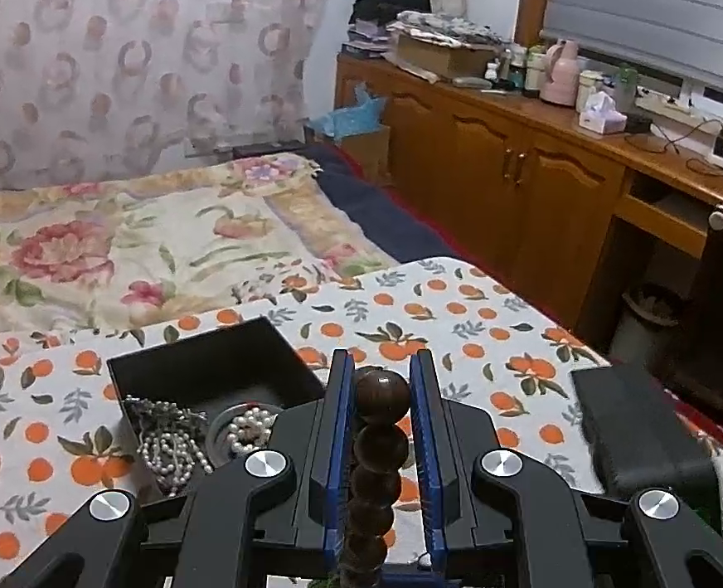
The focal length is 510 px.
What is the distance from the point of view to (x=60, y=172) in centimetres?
182.4

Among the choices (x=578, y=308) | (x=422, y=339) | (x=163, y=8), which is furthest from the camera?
(x=163, y=8)

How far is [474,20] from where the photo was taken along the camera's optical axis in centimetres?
200.6

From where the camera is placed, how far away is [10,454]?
0.301 m

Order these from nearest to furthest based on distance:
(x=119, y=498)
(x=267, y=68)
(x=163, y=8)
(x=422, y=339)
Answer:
1. (x=119, y=498)
2. (x=422, y=339)
3. (x=163, y=8)
4. (x=267, y=68)

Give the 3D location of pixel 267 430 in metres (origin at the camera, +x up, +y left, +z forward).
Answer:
(-0.094, 0.064, 0.338)

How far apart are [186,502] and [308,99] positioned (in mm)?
2442

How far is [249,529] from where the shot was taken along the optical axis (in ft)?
0.228

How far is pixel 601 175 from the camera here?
133.4 centimetres

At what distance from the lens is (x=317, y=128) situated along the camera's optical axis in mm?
2078

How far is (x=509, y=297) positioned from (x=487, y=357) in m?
0.114

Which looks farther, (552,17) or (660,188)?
(552,17)

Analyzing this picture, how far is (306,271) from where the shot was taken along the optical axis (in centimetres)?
89.1

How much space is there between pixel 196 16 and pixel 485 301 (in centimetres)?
188.6

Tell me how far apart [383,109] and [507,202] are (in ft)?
2.436

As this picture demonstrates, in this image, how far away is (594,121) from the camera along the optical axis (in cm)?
139.2

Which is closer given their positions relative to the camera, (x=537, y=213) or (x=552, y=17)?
(x=537, y=213)

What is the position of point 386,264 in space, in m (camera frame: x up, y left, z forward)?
(0.063, -0.055, 1.118)

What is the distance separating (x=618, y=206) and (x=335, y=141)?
3.659 feet

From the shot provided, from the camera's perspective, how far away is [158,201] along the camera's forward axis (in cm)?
128.2

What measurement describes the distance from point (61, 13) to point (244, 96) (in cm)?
90.3

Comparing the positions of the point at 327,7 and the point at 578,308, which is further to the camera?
the point at 327,7

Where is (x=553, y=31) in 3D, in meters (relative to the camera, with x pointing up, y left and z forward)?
(1.064, -0.787, 1.784)
